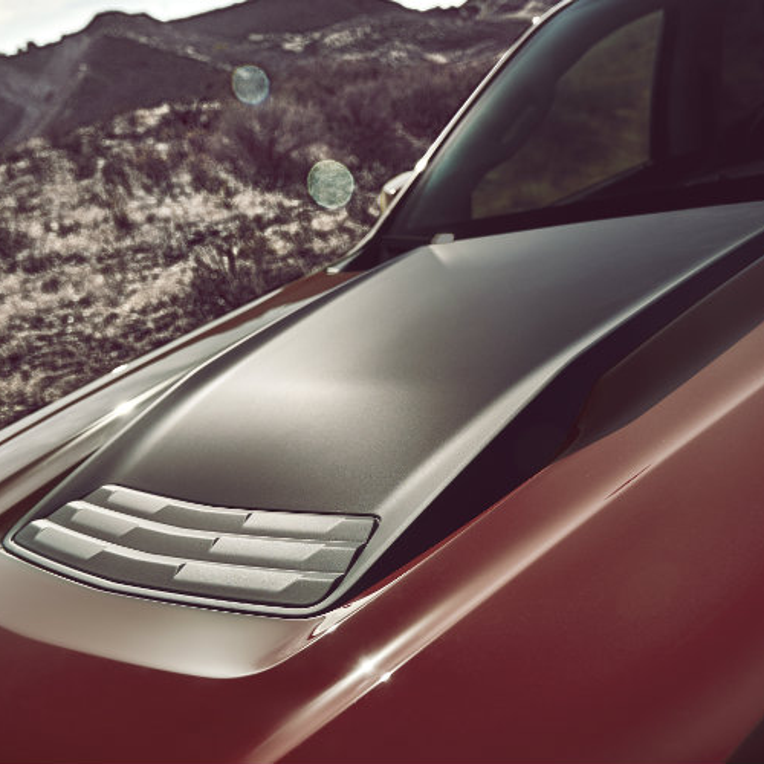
**Give me the range from the camera to the vent louver. I need it in m. Tell me briefly.**
From where the picture was taken, the vent louver is about 1.28 meters away.

